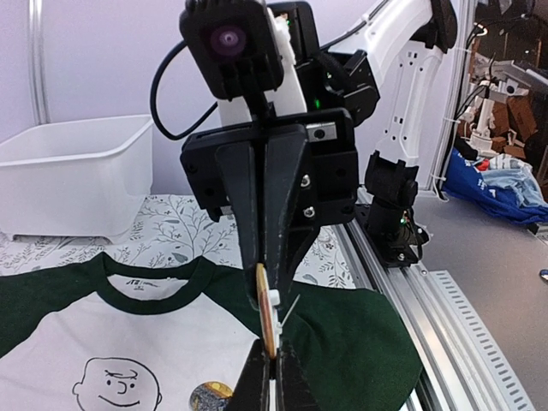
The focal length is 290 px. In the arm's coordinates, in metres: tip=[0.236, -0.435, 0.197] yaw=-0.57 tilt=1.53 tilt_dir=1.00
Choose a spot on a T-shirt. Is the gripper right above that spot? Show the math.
T-shirt: pixel (101, 334)
Spot straight below the gripper: (272, 351)
Offset right in the picture ~ -0.194 m
Offset up in the picture ~ 0.121 m
Picture right, in the arm's axes = (cos(yaw), sin(yaw)) = (cos(-0.57), sin(-0.57)) = (0.842, -0.540)
Picture up, in the arm's axes = (-sin(yaw), cos(yaw)) = (0.540, 0.842)
Move = offset right * picture right + offset up * picture up = -0.194 * (0.842, -0.540) + 0.121 * (0.540, 0.842) = (-0.098, 0.207) m
New position = tip + move = (0.236, -0.435) + (-0.098, 0.207) = (0.138, -0.228) m
Length of the move = sqrt((-0.098)**2 + 0.207**2) = 0.229 m
Lined up (within 0.02 m)? 0.229 >= 0.02, so no
